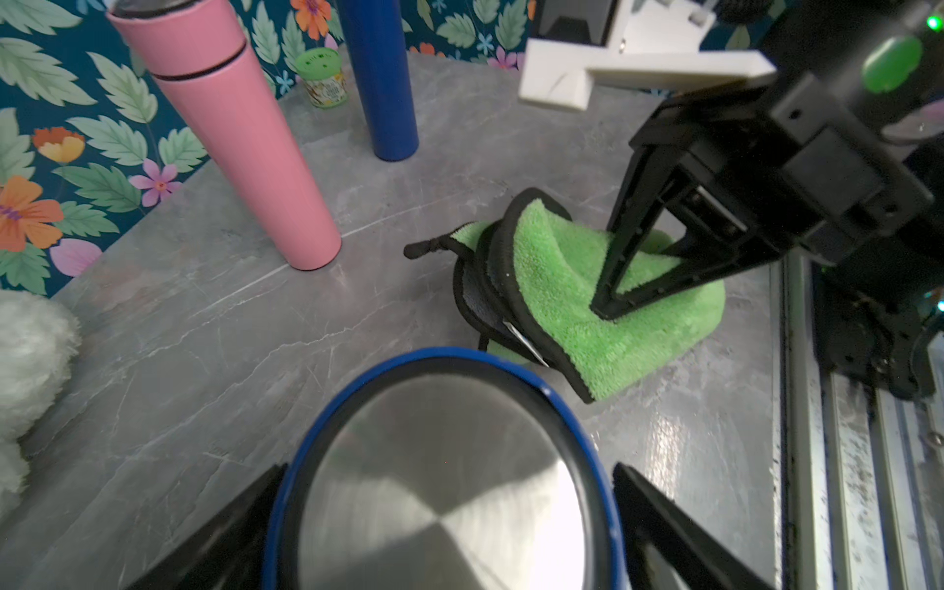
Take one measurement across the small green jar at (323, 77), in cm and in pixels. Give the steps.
Real size: about 6.2 cm
Edge pixels: (302, 82), (342, 73)
Size in pixels = sqrt((342 - 302)^2 + (82 - 73)^2) = 41 px
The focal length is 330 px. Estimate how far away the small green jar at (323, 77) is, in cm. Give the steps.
Depth = focal length * real size / size in pixels = 330 * 6.2 / 41 = 49.9 cm
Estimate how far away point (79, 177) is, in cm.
38.2
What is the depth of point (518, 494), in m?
0.074
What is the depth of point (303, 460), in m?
0.074
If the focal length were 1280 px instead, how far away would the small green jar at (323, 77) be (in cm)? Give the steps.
Depth = focal length * real size / size in pixels = 1280 * 6.2 / 41 = 193.6 cm
